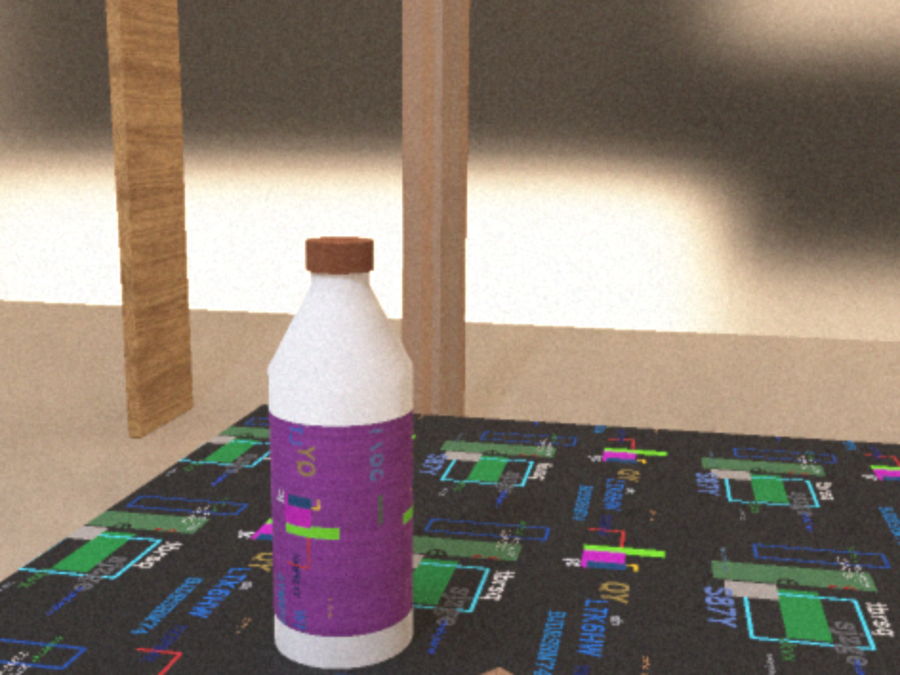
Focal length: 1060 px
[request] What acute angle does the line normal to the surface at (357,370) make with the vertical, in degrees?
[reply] 63 deg
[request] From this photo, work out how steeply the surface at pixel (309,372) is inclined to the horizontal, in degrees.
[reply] 64 deg
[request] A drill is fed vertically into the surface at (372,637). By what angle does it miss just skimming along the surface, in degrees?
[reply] 1 deg
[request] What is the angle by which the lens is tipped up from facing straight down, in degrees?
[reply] 79 deg
